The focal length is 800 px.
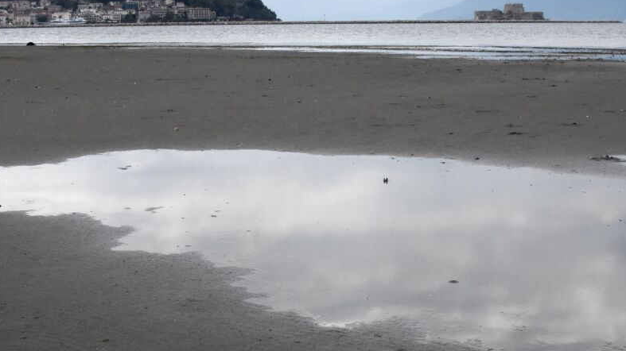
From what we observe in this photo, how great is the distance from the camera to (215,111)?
14129 mm

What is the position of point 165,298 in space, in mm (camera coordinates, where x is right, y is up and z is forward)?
(-955, -799, 5210)

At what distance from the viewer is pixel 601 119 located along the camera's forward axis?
42.5 ft

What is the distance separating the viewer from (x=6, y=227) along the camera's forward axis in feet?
22.7

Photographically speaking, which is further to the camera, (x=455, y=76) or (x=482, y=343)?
(x=455, y=76)

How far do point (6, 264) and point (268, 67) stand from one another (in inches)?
707

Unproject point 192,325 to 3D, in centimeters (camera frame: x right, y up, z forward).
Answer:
(-72, -89, 476)

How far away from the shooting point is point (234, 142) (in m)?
11.3

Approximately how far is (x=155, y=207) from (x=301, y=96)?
877 cm

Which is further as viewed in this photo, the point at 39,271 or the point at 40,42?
the point at 40,42

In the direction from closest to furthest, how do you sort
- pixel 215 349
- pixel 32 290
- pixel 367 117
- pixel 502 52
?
pixel 215 349, pixel 32 290, pixel 367 117, pixel 502 52

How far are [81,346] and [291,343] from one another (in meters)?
1.17

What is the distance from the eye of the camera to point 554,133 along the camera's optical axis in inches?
460

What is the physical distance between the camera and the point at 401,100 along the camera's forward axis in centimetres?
1540

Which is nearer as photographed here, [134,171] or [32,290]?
[32,290]

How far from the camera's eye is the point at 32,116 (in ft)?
45.4

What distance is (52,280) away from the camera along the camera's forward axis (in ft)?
18.2

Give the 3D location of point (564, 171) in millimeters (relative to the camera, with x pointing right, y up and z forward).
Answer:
(2871, 50, 9097)

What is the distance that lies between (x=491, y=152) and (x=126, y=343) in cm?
681

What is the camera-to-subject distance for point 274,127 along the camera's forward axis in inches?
492

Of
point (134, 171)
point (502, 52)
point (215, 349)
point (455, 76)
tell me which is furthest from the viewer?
point (502, 52)

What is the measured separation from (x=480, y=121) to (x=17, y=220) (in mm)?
7848

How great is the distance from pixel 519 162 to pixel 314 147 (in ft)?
9.10
